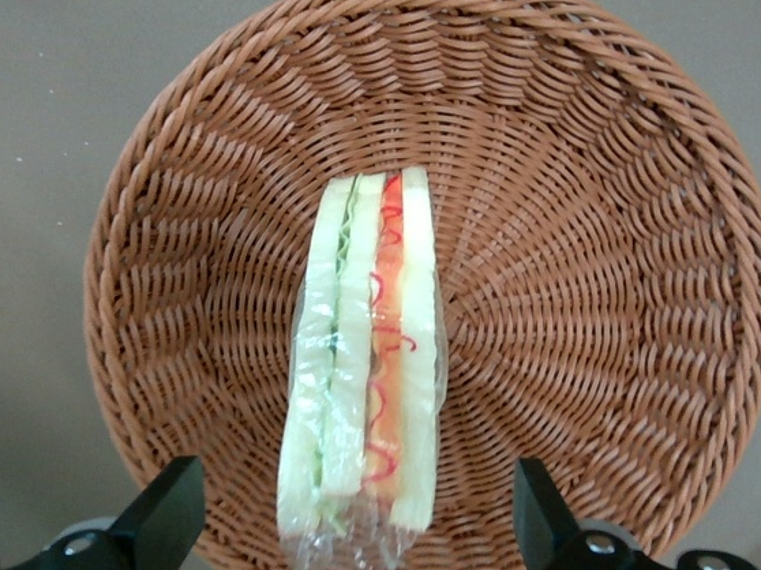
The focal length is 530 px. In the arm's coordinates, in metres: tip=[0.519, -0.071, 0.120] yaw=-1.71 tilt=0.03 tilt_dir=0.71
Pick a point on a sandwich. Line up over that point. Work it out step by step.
Sandwich: at (364, 371)
Going straight down, the gripper lands at: (362, 465)
Gap right in the image ≈ 0.000 m
Gap up in the image ≈ 0.024 m
Image right, in the arm's axes = (cos(yaw), sin(yaw)) = (cos(-1.71), sin(-1.71)) = (-0.139, -0.990)
Image up, in the arm's axes = (-sin(yaw), cos(yaw)) = (0.990, -0.139)
Move = gap right × image right + gap up × image up = 0.000 × (-0.139, -0.990) + 0.024 × (0.990, -0.139) = (0.024, -0.003) m
New position = tip + move = (0.519, -0.071) + (0.024, -0.003) = (0.543, -0.074) m
Distance to move = √(0.024² + (-0.003)²) = 0.024 m
Lined up to begin with (within 0.02 m)? 0.024 ≥ 0.02, so no
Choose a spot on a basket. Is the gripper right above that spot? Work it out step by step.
Basket: at (617, 235)
Going straight down, the gripper lands at: (362, 465)
Gap right in the image ≈ 0.116 m
Gap up in the image ≈ 0.066 m
Image right, in the arm's axes = (cos(yaw), sin(yaw)) = (cos(-1.71), sin(-1.71)) = (-0.139, -0.990)
Image up, in the arm's axes = (-sin(yaw), cos(yaw)) = (0.990, -0.139)
Move = gap right × image right + gap up × image up = 0.116 × (-0.139, -0.990) + 0.066 × (0.990, -0.139) = (0.049, -0.124) m
New position = tip + move = (0.519, -0.071) + (0.049, -0.124) = (0.568, -0.195) m
Distance to move = √(0.049² + (-0.124)²) = 0.133 m
Lined up (within 0.02 m)? 0.133 ≥ 0.02, so no
